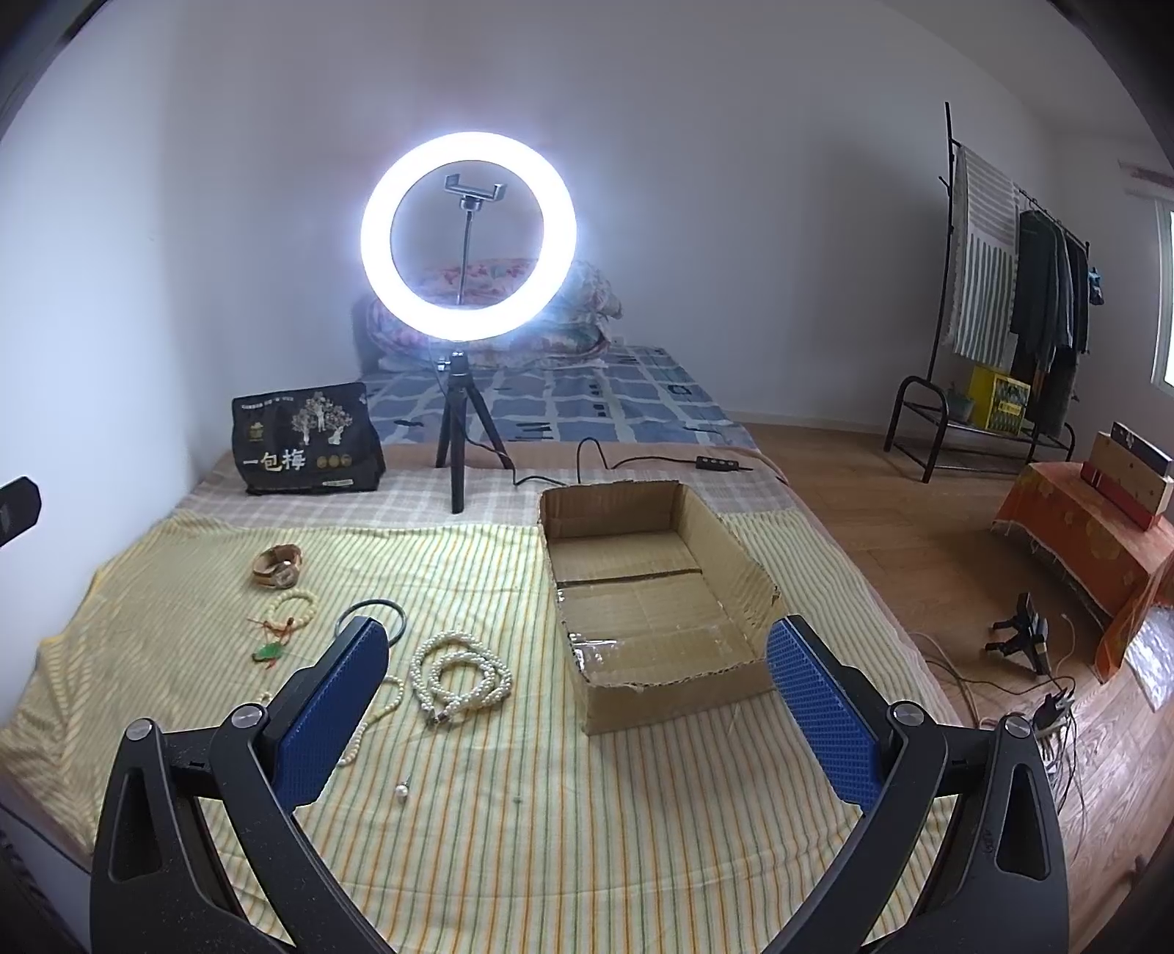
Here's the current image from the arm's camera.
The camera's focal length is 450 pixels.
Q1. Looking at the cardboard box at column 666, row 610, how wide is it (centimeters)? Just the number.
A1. 18.9

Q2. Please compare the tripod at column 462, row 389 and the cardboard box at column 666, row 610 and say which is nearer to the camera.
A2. cardboard box

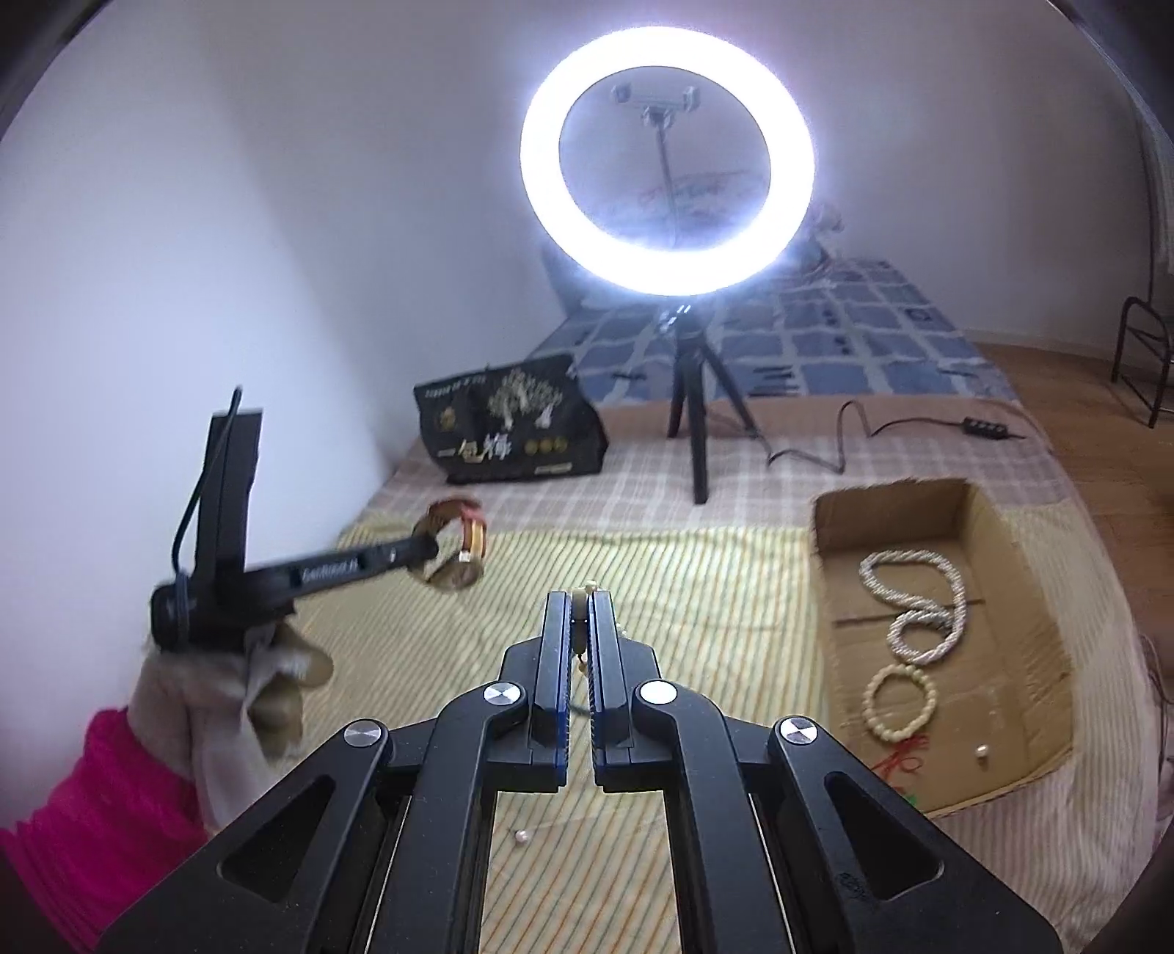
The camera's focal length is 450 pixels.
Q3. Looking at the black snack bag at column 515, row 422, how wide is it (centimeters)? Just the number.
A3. 14.6

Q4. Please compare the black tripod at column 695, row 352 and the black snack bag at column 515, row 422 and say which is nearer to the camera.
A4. black tripod

